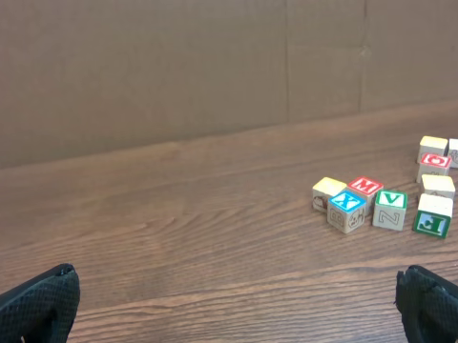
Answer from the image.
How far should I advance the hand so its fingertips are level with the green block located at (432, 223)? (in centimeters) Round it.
19 cm
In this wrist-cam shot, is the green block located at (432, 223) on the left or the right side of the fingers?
right
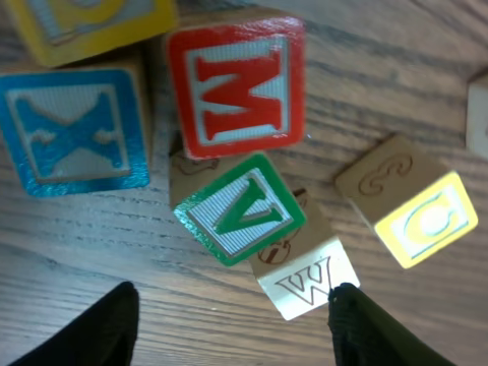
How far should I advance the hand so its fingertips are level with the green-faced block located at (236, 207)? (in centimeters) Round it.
1 cm
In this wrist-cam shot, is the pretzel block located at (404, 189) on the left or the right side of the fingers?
right
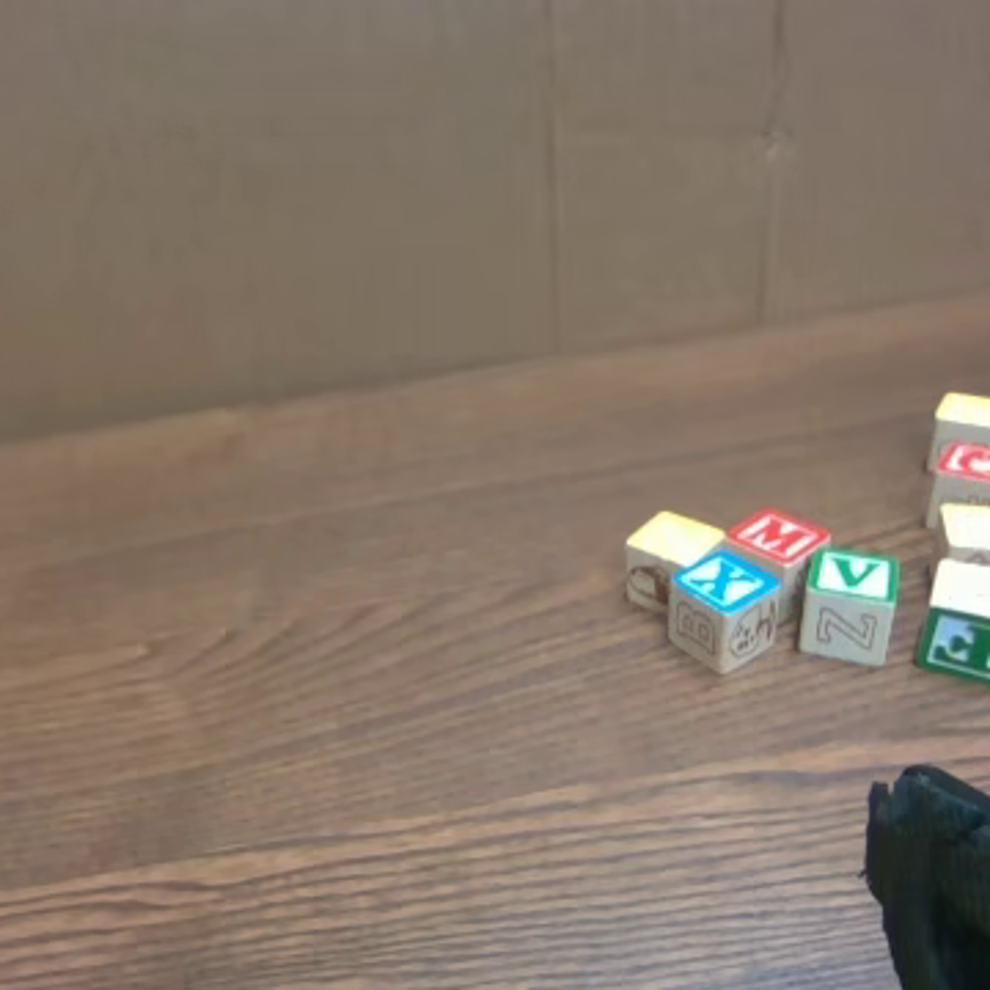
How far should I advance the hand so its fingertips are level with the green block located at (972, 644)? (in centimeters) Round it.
19 cm
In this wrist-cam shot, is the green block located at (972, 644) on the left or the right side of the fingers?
right
